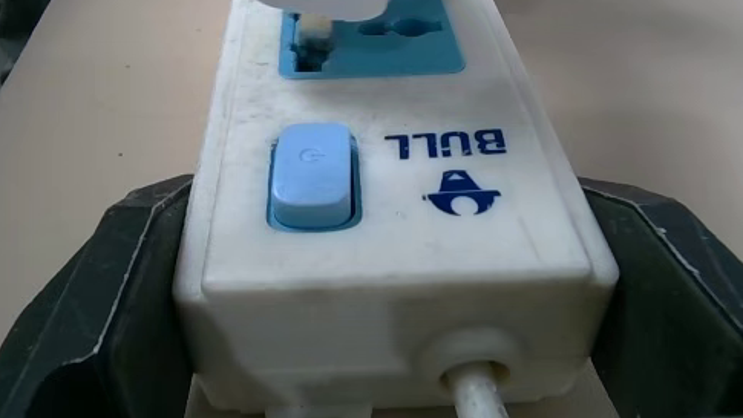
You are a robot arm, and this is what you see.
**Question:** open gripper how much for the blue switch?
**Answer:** About 1.1 cm

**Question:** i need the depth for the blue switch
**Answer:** About 7.8 cm

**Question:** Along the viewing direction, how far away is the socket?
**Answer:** About 11.0 cm

